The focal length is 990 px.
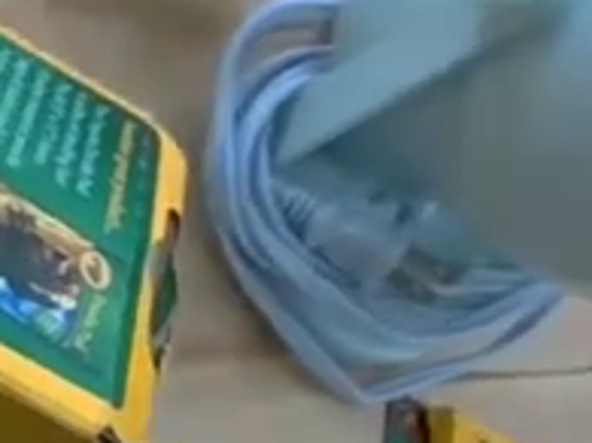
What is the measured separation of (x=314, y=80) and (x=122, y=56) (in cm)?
6.0

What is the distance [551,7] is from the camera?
234 mm

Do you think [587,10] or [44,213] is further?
[587,10]

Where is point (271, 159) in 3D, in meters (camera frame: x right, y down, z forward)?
(-0.008, -0.017, 0.290)

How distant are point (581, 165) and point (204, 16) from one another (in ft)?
0.476

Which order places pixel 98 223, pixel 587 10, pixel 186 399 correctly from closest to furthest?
pixel 98 223 < pixel 587 10 < pixel 186 399

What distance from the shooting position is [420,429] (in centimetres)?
33.7

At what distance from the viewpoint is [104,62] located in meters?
0.297

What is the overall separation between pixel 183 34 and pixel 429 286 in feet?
0.365

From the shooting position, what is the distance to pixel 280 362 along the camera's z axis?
30.5cm

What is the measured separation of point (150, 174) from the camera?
14.2 cm

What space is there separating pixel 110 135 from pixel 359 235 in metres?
0.153

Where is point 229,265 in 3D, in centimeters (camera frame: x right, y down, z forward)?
(-2.1, 1.3, 30.2)

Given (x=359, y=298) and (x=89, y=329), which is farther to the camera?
(x=359, y=298)

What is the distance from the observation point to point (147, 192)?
13.8 centimetres

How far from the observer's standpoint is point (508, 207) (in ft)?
0.844

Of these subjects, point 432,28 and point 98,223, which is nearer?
point 98,223

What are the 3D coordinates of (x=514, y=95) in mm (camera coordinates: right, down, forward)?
(46, -28, 243)

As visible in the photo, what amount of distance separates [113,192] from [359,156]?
157mm

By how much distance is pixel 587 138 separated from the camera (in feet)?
0.761

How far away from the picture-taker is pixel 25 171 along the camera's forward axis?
12.4 cm

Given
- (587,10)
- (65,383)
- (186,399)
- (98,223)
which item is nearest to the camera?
(65,383)
